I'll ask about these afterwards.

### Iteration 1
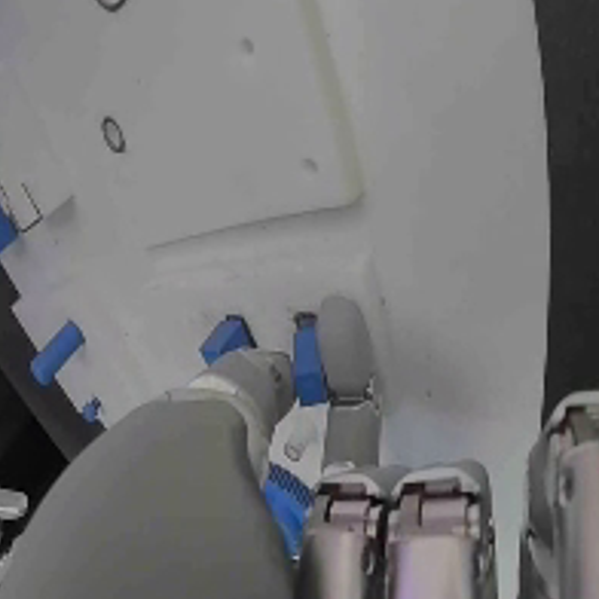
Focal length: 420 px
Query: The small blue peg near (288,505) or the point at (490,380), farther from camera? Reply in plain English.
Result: In terms of distance to the camera, between the small blue peg near (288,505) and the point at (490,380) the larger belongs to the small blue peg near (288,505).
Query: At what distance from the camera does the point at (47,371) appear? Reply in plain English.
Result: The point at (47,371) is at a depth of 23.2 cm.
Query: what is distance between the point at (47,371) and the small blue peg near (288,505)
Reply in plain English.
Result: A string stretched from the point at (47,371) to the small blue peg near (288,505) would measure 16.4 cm.
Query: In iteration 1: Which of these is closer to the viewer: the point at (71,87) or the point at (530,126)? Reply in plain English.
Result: Of the point at (71,87) and the point at (530,126), the lower depth value goes to the point at (530,126).
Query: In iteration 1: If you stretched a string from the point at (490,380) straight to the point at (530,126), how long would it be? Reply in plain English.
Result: The actual distance between the point at (490,380) and the point at (530,126) is close to 6.3 cm.

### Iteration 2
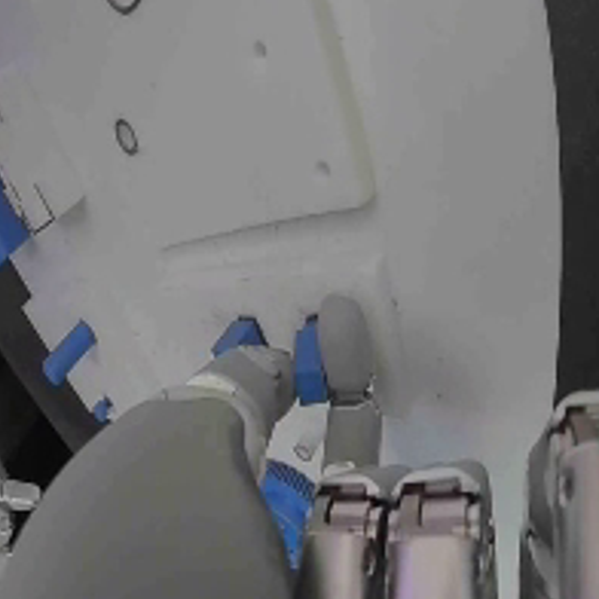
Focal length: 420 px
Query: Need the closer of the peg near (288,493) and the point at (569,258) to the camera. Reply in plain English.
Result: Of the peg near (288,493) and the point at (569,258), the shallower in depth is the point at (569,258).
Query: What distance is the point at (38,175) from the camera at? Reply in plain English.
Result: The distance from the camera to the point at (38,175) is 18.3 cm.

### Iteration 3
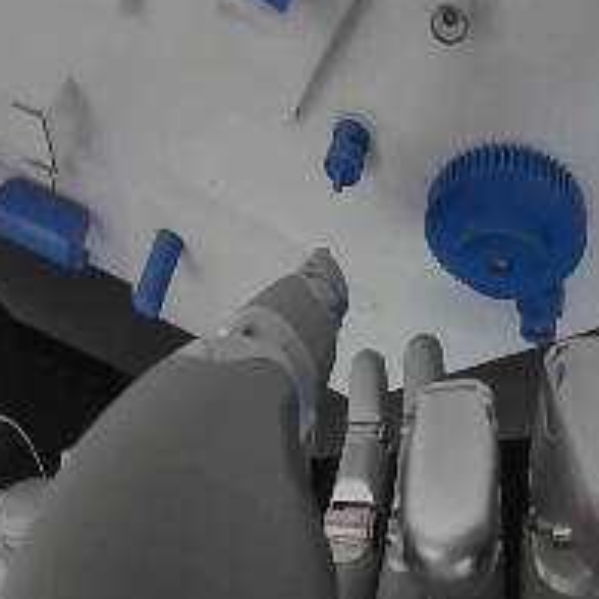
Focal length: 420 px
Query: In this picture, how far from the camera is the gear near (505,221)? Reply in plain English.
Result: The gear near (505,221) lies at roughly 12.9 cm from the camera.
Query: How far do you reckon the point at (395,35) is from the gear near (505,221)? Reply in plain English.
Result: The 3D distance between the point at (395,35) and the gear near (505,221) comes to 5.7 cm.
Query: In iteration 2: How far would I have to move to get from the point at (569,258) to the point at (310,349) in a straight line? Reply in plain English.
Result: Straight-line distance, the point at (569,258) to the point at (310,349): 7.8 cm.
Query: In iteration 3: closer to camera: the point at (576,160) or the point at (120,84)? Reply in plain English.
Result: The nearer to the camera, of the point at (576,160) and the point at (120,84), is the point at (576,160).
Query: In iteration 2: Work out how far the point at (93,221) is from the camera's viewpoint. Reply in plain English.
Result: Looking through the camera, the point at (93,221) is about 20.9 cm away.
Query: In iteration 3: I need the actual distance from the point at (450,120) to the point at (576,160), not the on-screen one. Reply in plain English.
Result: The estimated distance from the point at (576,160) to the point at (450,120) is 4.1 cm.
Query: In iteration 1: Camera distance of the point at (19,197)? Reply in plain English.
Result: Seen from the camera, the point at (19,197) lies at a depth of 18.9 cm.
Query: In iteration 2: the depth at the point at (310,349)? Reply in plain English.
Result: The depth at the point at (310,349) is 13.2 cm.
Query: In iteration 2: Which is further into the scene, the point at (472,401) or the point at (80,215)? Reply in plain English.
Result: Looking at the point at (472,401) and the point at (80,215), the one further back is the point at (80,215).
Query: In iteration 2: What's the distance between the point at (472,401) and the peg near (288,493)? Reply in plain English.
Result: Straight-line distance, the point at (472,401) to the peg near (288,493): 11.7 cm.
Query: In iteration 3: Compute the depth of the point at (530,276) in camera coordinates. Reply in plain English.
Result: The image puts the point at (530,276) at a depth of 14.0 cm.
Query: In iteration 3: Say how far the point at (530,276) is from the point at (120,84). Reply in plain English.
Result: A straight line from the point at (530,276) to the point at (120,84) would be 16.8 cm long.
